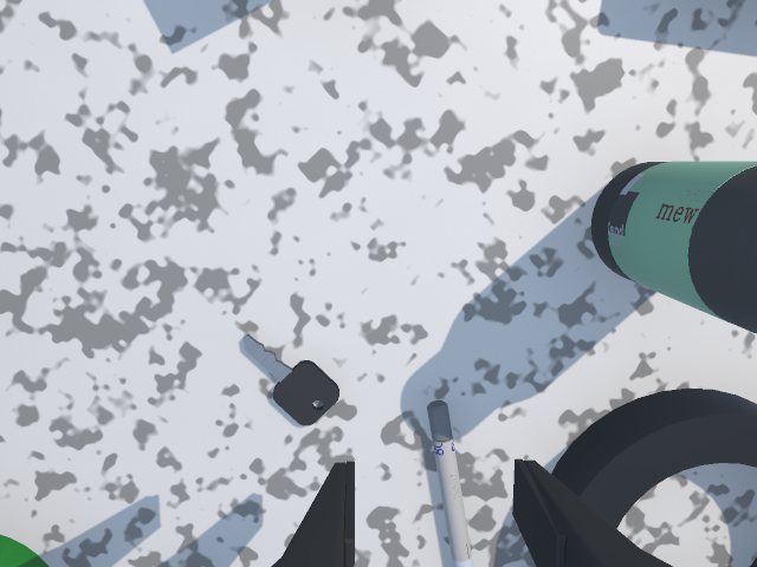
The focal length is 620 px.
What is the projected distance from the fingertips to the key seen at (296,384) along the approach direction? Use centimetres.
Roughly 9.5 centimetres ahead of the tips.
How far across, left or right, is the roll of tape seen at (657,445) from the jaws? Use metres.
Just about 0.086 metres to the right.
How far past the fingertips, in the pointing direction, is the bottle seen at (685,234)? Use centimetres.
Still 3.7 centimetres.
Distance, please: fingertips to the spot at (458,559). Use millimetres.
Looks like 125 millimetres.
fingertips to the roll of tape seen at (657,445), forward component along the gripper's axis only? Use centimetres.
7.7 centimetres in the pointing direction.
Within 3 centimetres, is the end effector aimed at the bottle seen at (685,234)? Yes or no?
no
